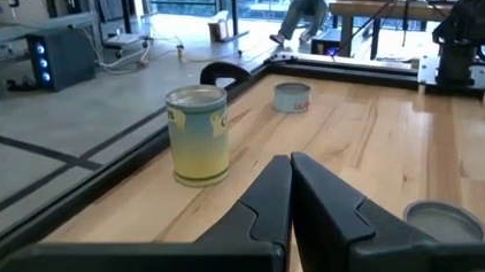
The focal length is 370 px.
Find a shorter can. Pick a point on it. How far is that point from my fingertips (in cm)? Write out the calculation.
Where the fingertips would meet: pixel (288, 170), depth ≈ 11.0 cm
Shorter can: pixel (292, 93), depth ≈ 62.2 cm
Forward = object depth − fingertip depth = 62.2 − 11.0 = 51.2 cm
Right of the fingertips ≈ 5.3 cm
Down from the fingertips ≈ -3.8 cm
Total distance = √(forward² + right² + down²) = √(51.2² + 5.3² + (-3.8)²) = 51.6 cm
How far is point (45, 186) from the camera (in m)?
1.871
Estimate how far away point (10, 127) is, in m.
2.529
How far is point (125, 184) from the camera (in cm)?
42.6
